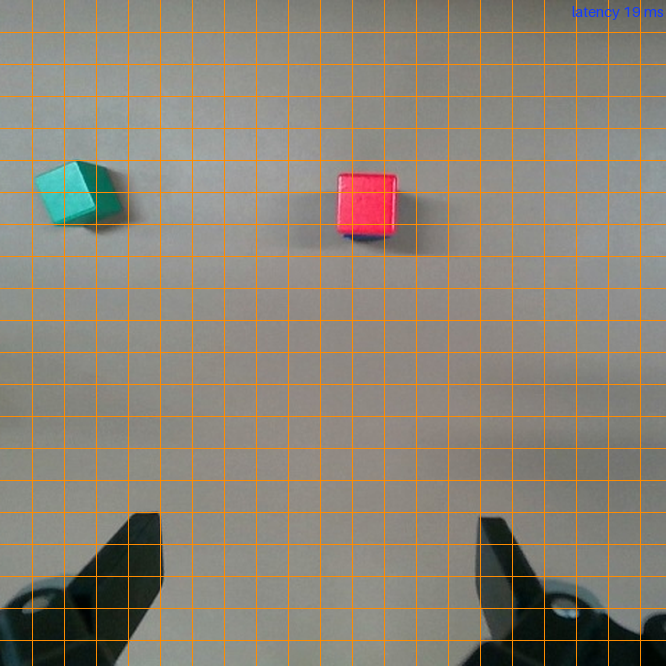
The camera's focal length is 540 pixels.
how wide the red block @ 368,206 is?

5.2 cm.

